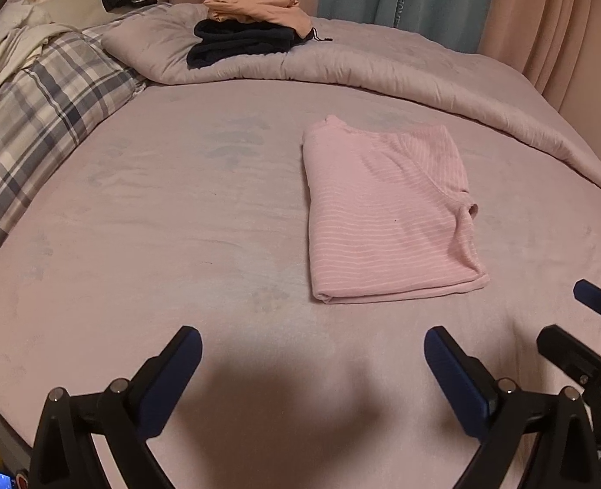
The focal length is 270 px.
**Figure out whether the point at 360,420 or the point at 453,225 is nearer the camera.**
point at 360,420

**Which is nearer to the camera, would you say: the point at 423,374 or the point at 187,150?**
point at 423,374

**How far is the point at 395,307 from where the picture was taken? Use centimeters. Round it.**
21

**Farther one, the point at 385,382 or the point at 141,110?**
point at 141,110

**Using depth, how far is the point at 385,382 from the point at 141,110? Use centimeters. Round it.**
60

